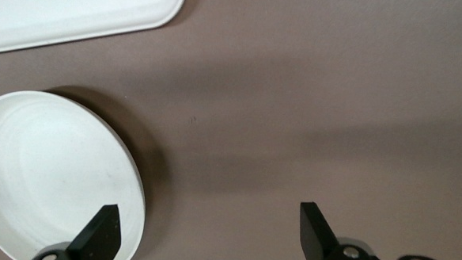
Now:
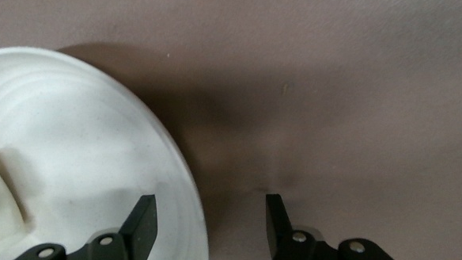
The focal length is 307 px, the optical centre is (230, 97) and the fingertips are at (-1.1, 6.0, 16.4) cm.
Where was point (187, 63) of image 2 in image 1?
[137, 102]
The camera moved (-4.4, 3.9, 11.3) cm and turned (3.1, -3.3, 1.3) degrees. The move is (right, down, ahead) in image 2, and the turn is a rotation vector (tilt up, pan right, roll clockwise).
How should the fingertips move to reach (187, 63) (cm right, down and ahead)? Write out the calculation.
Match in image 1: (137, 102)
Lens distortion: small
Corrected for the turn = (137, 102) rotated by (-3.1, 3.3, -1.3) degrees = (156, 120)
Shift in y = 120 - 63 = 57 px
Pixels from centre = 120 - 97 = 23 px
Depth = (focal length * move down - pixels from centre * move ahead) / shift = (307 * 3.9 - 23 * 11.3) / 57 = (1197.3 - 259.9) / 57 = 937.4 / 57 = 16.4 cm
Right of the camera = (x - centre x) * depth / focal length = (187 - 230) * 16.4 / 307 = -2.3 cm
Down from the camera = (y - centre y) * depth / focal length = (63 - 97) * 16.4 / 307 = -1.8 cm
From the fingertips = (right, down, depth) - fingertips = (-2.3, -1.8, 16.4) - (-1.1, 6.0, 16.4) = (-1.2, -7.8, 0.0) cm
If I closed now, would that point be between the fingertips? no
